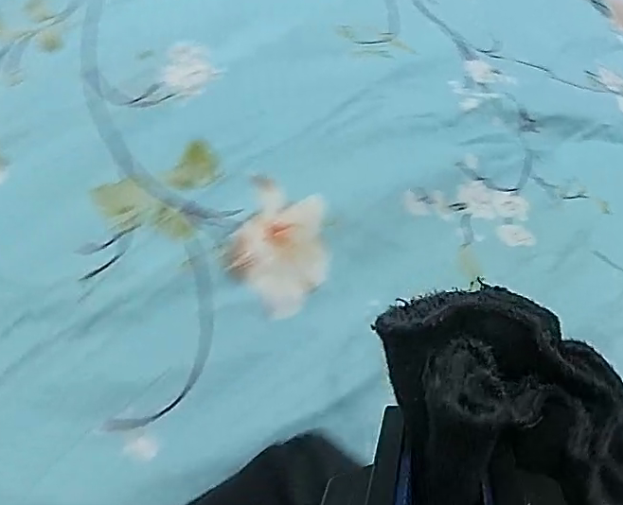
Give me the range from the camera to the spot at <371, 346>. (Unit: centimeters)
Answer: Looks like 27.1 cm.
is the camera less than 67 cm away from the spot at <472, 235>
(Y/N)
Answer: Y
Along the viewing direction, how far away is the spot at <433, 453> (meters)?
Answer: I'd estimate 0.097 m.
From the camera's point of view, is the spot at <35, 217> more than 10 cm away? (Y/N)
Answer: Y
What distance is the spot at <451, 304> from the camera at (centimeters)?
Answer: It's roughly 10.8 cm from the lens.
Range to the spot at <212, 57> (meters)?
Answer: 0.324 m from the camera.
